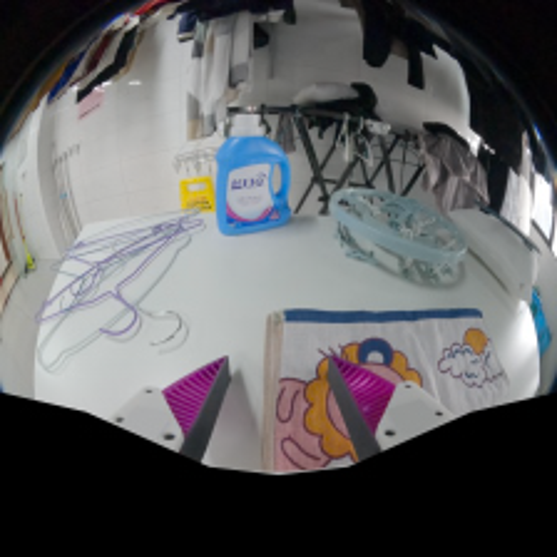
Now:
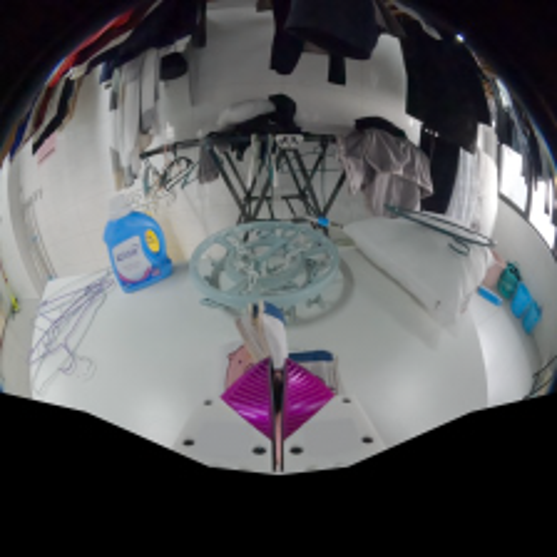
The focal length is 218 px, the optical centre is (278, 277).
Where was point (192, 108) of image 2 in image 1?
[268, 80]
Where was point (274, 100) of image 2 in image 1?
[358, 88]
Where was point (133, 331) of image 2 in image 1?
[257, 277]
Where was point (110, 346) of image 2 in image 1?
[218, 295]
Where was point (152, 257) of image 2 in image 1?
[275, 196]
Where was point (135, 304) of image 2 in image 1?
[248, 247]
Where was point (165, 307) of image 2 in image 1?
[297, 253]
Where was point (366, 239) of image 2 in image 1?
[471, 226]
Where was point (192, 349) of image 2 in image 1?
[359, 301]
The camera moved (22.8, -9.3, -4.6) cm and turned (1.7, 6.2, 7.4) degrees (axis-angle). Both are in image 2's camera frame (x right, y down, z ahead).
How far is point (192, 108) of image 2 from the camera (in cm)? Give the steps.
Same point in image 1: (268, 80)
Lens distortion: too large to triangulate
Estimated depth ≈ 97.3 cm
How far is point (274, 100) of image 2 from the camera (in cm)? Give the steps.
Same point in image 1: (358, 88)
Lens distortion: too large to triangulate
Estimated depth ≈ 87.1 cm
